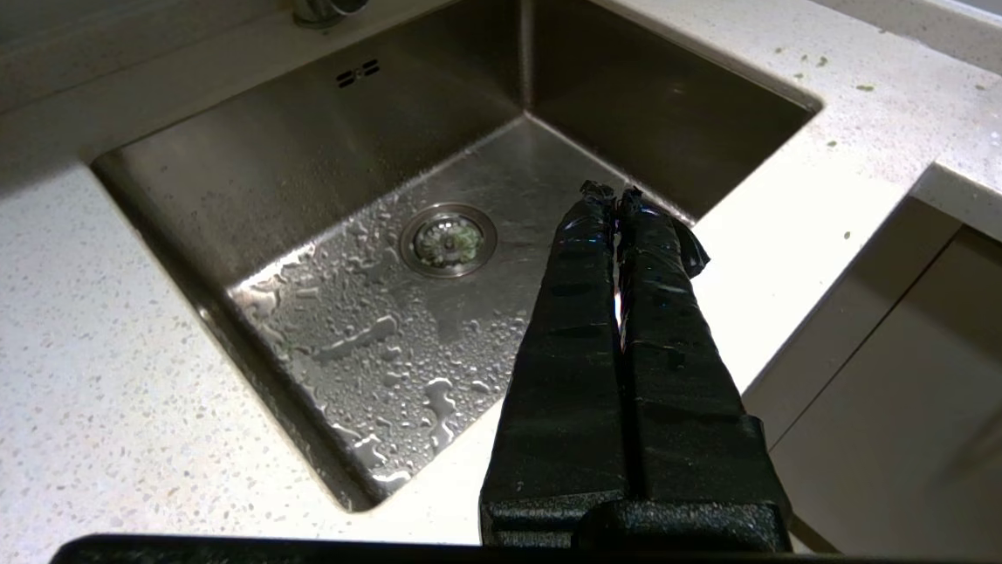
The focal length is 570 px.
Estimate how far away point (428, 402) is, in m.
0.549
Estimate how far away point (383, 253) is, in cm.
65.8
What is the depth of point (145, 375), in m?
0.327
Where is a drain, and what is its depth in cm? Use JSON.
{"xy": [447, 242], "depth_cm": 67.3}
